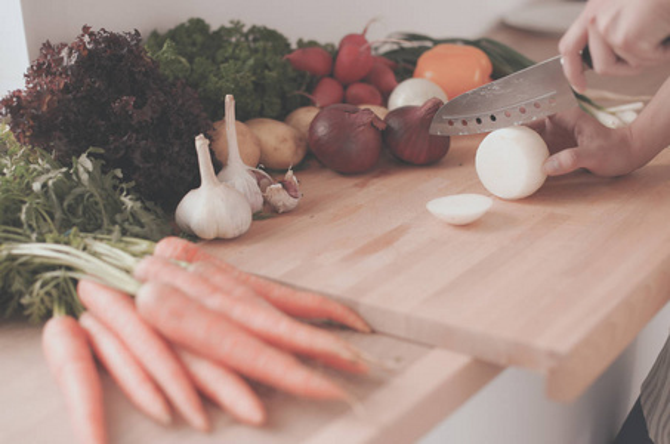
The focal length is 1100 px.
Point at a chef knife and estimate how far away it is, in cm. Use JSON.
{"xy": [508, 101], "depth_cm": 102.5}
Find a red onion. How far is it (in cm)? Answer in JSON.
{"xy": [346, 138], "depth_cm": 111.1}
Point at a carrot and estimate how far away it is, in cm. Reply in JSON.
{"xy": [252, 313], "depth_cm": 80.8}
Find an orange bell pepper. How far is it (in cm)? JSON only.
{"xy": [454, 67], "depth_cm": 133.5}
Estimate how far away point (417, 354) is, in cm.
82.2
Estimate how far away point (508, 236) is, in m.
0.948
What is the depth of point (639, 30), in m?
0.914
